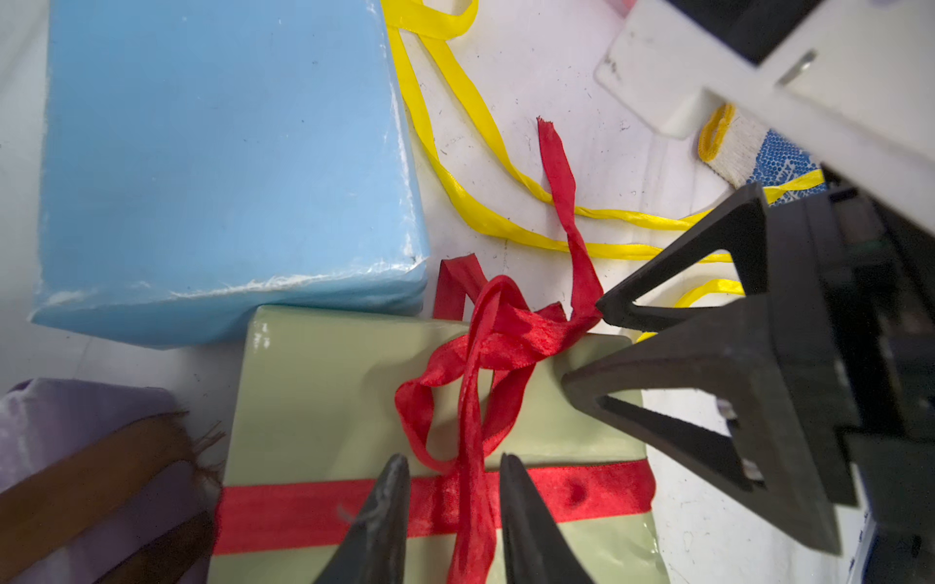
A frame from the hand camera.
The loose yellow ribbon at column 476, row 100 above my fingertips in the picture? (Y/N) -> Y
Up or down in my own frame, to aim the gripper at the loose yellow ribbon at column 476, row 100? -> Up
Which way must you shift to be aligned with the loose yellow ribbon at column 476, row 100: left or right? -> Right
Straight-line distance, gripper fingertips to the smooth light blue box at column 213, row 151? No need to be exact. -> 14 cm
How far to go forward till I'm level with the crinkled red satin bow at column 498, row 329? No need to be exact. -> 5 cm
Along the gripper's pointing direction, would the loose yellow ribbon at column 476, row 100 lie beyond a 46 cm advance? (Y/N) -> N
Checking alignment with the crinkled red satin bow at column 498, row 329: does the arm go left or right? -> Right
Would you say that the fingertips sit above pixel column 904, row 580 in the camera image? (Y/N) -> Y
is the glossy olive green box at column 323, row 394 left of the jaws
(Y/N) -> Y
